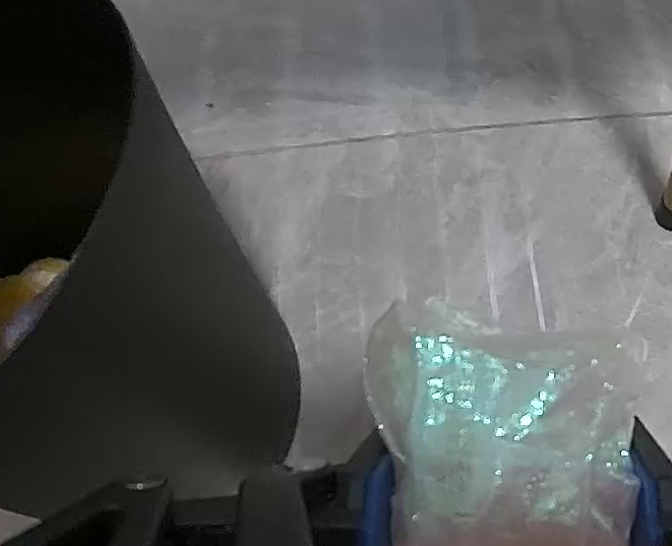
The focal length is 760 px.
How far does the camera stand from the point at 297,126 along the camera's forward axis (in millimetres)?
575

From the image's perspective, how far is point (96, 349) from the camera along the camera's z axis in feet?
0.809

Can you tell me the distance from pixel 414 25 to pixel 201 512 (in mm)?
558

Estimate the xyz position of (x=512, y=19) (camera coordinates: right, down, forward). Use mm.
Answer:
(140, -209, 585)

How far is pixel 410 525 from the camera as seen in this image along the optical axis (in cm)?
11.1

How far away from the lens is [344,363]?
19.02 inches

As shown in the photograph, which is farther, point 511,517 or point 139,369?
point 139,369

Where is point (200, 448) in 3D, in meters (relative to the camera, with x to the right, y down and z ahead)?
(-0.067, 0.083, 0.355)

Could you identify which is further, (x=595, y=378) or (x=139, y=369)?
(x=139, y=369)

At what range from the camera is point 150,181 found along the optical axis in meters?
0.253

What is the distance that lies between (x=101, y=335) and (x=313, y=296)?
0.270 m

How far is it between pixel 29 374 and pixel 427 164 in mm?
369

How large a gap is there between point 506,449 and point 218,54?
0.574 m

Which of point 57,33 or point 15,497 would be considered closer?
point 15,497

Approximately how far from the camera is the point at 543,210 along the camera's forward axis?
1.648ft

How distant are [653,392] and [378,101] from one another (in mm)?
297

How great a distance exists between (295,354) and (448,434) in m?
0.366

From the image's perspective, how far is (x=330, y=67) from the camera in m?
0.596

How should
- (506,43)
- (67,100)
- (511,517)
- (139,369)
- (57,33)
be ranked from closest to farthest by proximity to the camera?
1. (511,517)
2. (139,369)
3. (57,33)
4. (67,100)
5. (506,43)

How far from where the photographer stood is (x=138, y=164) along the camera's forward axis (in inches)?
9.56

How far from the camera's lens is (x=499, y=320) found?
474 mm

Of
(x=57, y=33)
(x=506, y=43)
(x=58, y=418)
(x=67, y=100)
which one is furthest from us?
(x=506, y=43)

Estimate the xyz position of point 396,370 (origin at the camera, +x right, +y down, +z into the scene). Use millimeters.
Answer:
(10, 16, 123)
